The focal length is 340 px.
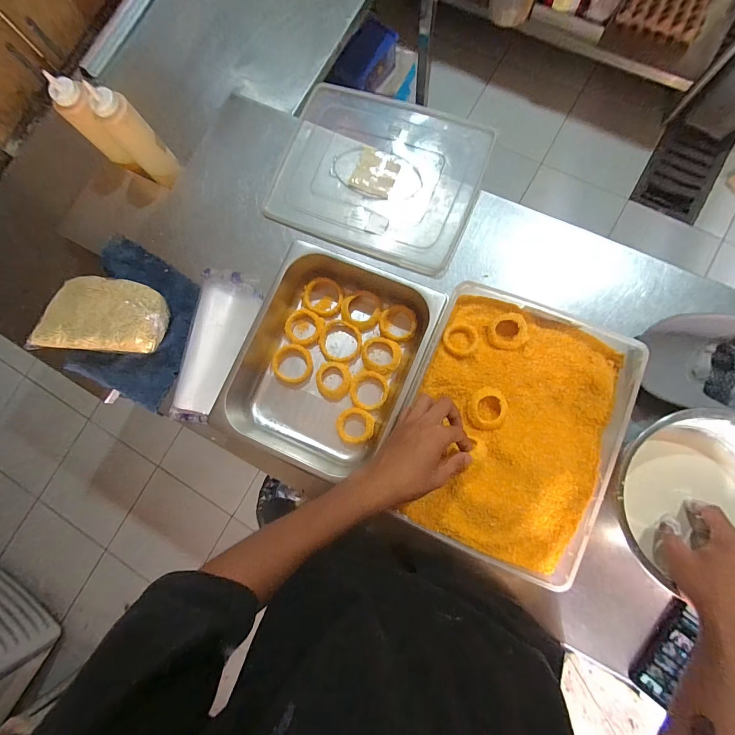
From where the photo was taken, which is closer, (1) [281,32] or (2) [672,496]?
(2) [672,496]

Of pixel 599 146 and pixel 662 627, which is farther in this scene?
pixel 599 146

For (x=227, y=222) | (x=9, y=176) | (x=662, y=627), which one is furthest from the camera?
(x=9, y=176)

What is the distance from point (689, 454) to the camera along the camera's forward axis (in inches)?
19.08

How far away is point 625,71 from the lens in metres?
1.405

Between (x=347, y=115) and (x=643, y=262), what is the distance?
22.76 inches

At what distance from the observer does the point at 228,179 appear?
64.5 centimetres

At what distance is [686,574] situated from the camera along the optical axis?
0.401m

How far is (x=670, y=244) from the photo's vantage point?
1416mm

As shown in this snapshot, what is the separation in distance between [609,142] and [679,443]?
5.285ft

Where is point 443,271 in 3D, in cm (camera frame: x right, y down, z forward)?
(12.9, -16.3, 57.7)

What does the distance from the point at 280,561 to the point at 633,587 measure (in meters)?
0.506

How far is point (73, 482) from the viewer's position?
1.530 m

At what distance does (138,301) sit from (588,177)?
1836 mm

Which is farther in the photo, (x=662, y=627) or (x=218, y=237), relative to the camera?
(x=218, y=237)

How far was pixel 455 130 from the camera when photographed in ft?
2.020

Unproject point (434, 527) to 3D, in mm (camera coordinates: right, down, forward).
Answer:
(91, 217, 463)

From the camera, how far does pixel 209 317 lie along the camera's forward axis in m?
0.585

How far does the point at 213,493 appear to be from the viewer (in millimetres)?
1594

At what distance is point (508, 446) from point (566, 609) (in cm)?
25.2

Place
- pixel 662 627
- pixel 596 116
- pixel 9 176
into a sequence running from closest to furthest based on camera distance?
1. pixel 662 627
2. pixel 9 176
3. pixel 596 116

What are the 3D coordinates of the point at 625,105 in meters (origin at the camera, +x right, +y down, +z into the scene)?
(1.100, -1.114, 1.448)

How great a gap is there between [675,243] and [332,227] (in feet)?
5.213
